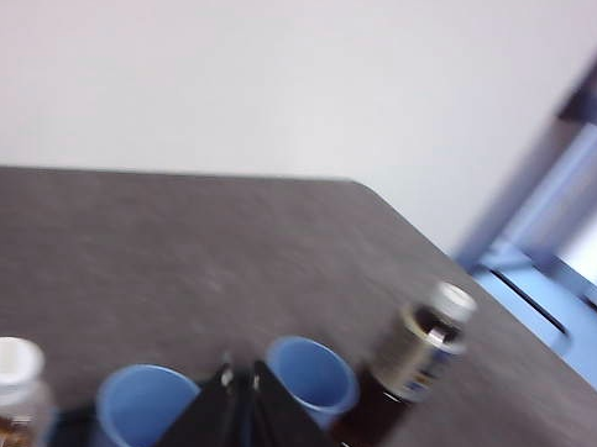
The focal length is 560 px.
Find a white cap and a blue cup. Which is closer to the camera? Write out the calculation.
White cap: at (5, 364), depth ≈ 27.3 cm
Blue cup: at (310, 371), depth ≈ 54.7 cm
Comparison: 27.3 < 54.7
Closer: white cap
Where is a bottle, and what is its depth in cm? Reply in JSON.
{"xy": [423, 342], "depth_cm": 49.8}
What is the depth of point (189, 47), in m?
0.82
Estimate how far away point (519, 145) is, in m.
1.58
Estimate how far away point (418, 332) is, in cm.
50.2
